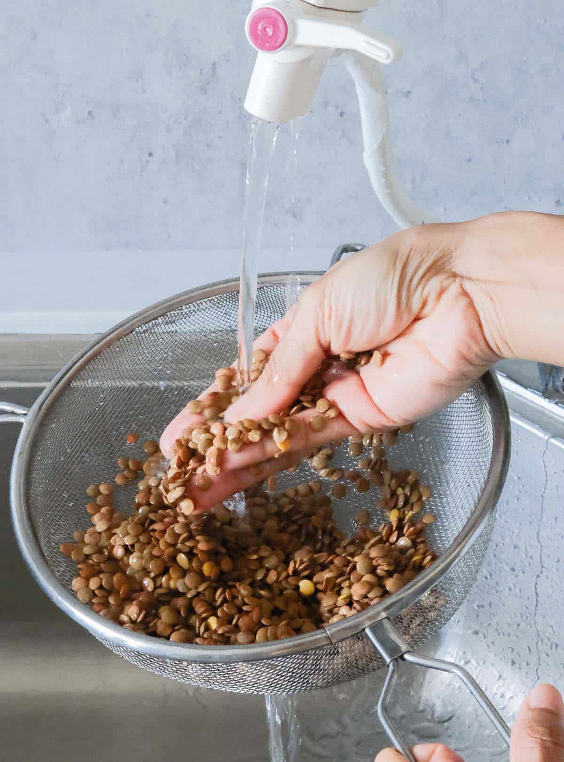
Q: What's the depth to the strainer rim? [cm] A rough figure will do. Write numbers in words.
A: forty-four centimetres
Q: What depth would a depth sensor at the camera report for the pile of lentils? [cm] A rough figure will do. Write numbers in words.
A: fifty-four centimetres
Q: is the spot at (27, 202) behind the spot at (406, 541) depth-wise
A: yep
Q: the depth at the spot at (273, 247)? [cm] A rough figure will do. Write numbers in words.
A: sixty-five centimetres
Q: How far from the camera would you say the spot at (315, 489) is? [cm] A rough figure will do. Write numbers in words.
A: fifty-eight centimetres
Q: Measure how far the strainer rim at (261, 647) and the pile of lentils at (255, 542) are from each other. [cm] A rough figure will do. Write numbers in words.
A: ten centimetres
